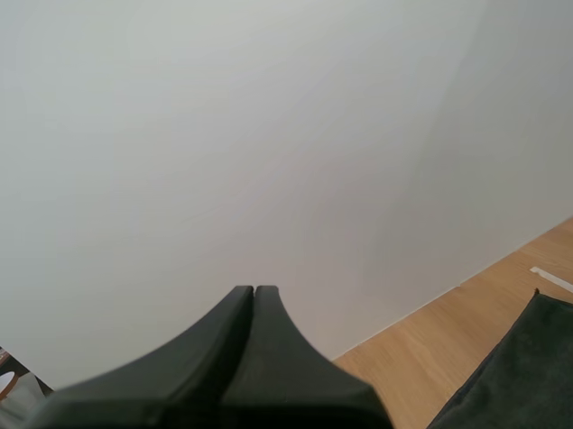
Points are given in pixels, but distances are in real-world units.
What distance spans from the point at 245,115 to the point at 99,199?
23.9cm

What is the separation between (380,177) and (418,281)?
21.1cm

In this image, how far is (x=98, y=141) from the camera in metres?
0.474

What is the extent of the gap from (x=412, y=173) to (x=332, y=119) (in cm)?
16.0

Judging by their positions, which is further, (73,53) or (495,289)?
(495,289)

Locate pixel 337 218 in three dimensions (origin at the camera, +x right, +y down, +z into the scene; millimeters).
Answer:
(83, 6, 562)

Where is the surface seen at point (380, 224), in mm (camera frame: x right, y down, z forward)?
(155, 17, 576)

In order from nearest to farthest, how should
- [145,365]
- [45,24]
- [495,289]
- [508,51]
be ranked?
[145,365] < [45,24] < [508,51] < [495,289]

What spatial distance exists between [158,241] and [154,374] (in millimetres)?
499

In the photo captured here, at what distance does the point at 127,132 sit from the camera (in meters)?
0.476

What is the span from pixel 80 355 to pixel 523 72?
0.838m

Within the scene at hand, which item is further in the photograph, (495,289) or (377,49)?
(495,289)

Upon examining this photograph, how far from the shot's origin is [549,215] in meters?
0.616

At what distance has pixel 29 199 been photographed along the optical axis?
1.598ft

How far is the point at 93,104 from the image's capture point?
458 millimetres

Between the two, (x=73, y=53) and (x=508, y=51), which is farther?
(x=508, y=51)

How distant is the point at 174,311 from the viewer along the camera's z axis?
571 millimetres

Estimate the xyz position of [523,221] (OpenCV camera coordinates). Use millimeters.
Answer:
(424, 12, 613)

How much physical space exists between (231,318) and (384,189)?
0.500m

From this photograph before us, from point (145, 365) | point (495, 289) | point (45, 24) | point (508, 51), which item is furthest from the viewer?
point (495, 289)

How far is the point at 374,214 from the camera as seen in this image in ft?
1.867

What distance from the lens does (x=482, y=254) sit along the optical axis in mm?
622

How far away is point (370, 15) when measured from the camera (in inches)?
18.70
